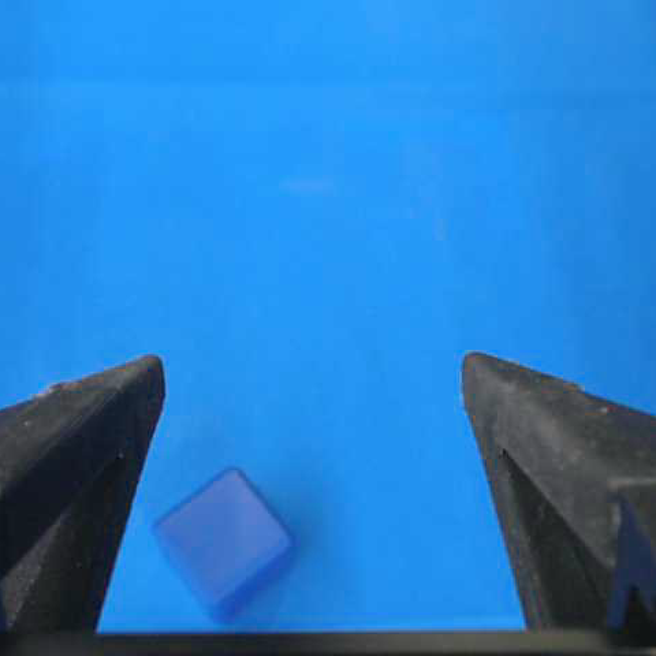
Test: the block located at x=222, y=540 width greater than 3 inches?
No
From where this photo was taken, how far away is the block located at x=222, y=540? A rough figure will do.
Roughly 13 inches
